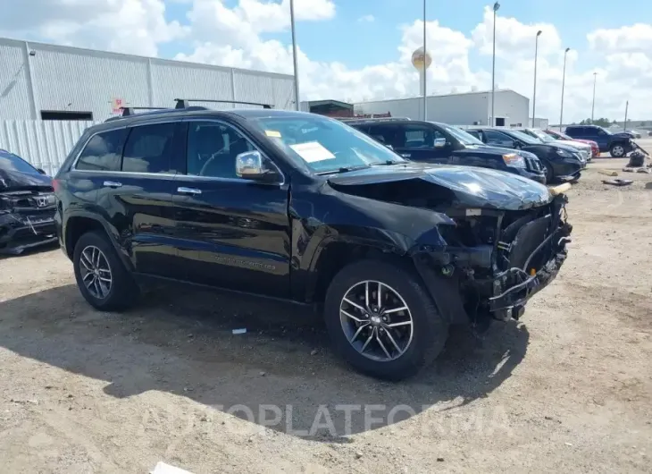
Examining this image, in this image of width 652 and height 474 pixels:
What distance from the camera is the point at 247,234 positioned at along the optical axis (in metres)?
4.24

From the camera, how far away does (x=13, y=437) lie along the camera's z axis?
3346mm

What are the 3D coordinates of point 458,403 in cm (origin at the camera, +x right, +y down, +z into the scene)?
(85, 107, 355)

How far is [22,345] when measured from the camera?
4.86m

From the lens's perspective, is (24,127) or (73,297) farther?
(24,127)

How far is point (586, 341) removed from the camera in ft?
14.5

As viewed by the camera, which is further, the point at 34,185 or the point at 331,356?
the point at 34,185

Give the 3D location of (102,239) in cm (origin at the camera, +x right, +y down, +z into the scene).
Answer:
(-220, 2, 545)

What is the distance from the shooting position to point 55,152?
54.4ft

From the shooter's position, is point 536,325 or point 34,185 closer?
point 536,325

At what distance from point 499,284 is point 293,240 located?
4.77 feet

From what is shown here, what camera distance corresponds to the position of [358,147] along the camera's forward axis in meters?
4.83

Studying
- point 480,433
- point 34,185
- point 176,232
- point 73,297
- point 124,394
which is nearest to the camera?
point 480,433

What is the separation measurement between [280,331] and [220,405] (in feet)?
4.29

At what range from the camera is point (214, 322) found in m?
5.19

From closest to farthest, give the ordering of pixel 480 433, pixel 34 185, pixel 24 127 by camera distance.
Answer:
pixel 480 433 → pixel 34 185 → pixel 24 127

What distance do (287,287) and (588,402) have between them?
2.16m

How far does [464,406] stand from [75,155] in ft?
14.9

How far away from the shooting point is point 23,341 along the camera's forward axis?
4965 mm

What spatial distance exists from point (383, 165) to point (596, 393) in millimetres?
2312

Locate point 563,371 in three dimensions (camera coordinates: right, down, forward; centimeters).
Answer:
(168, 95, 392)

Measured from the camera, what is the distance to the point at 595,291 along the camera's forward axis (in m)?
5.60

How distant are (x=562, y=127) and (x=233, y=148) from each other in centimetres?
6463
